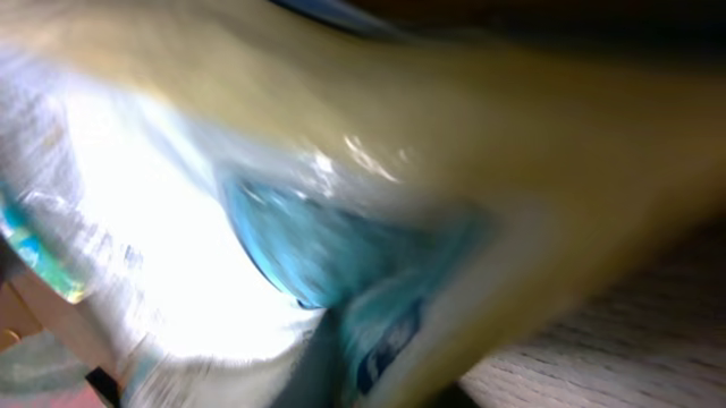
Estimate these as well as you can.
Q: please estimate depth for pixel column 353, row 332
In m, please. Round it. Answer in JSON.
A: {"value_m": 0.08}
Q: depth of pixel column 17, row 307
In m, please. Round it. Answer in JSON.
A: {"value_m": 0.76}
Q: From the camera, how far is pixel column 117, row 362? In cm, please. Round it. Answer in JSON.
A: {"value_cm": 42}
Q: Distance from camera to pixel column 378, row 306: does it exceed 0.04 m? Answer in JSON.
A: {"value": true}
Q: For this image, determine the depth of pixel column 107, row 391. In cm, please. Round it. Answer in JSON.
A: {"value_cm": 52}
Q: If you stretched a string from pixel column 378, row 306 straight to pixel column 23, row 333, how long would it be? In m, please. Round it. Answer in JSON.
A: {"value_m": 1.03}
